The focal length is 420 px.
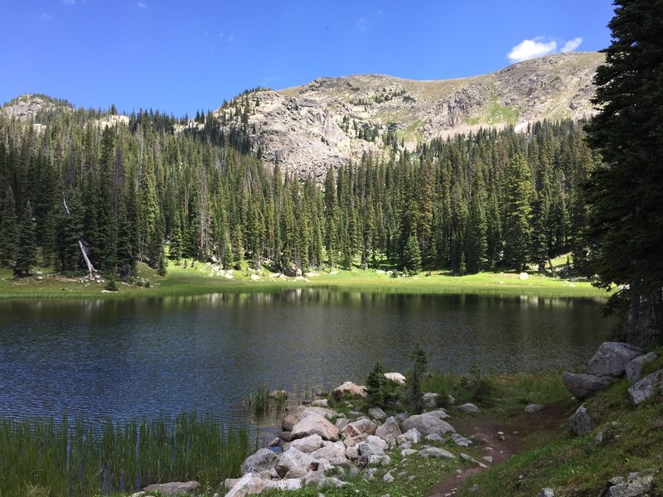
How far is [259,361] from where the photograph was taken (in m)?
37.6

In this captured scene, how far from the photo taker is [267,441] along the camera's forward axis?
835 inches

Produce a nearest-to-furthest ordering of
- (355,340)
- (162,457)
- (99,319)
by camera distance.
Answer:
1. (162,457)
2. (355,340)
3. (99,319)

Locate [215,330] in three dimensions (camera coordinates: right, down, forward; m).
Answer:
(-14.28, 10.11, 52.09)

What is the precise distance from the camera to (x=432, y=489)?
13102mm

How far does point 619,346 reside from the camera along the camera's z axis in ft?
58.6

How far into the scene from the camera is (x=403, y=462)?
50.8 feet

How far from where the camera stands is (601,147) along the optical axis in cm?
2359

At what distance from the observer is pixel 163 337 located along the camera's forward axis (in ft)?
157

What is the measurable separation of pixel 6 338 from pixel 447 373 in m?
44.7

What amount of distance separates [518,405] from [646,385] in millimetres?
12404

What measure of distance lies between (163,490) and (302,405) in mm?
11290

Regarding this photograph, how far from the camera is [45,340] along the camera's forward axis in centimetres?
4428

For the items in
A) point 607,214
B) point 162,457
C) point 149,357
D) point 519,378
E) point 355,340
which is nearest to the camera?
point 162,457

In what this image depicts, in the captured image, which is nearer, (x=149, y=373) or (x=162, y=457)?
(x=162, y=457)

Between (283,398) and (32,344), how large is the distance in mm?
30657

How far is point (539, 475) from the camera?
1043 cm

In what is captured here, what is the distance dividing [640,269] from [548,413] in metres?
7.85

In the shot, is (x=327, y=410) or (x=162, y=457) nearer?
(x=162, y=457)

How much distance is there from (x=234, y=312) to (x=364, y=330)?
25088 millimetres

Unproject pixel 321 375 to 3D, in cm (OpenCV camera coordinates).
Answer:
(-83, 1018, 3400)

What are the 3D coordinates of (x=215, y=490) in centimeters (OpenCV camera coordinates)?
(-424, 884, 1548)

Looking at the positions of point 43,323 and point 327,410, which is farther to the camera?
point 43,323
